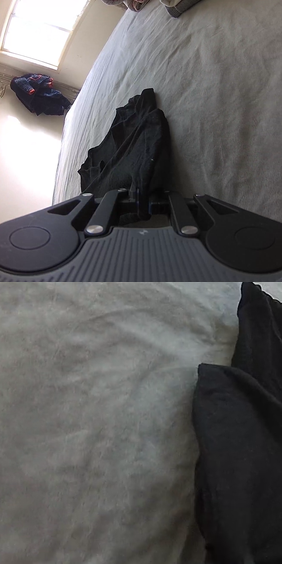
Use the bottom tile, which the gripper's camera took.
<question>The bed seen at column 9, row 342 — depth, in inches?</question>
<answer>7.2 in</answer>
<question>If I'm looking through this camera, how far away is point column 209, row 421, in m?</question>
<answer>0.210 m</answer>
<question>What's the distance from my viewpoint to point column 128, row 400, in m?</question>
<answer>0.204 m</answer>
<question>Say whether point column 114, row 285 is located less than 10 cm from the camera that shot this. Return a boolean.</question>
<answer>false</answer>
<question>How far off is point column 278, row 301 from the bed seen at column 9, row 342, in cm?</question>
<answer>23.8 cm</answer>
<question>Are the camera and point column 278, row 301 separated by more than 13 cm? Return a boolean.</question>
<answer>true</answer>
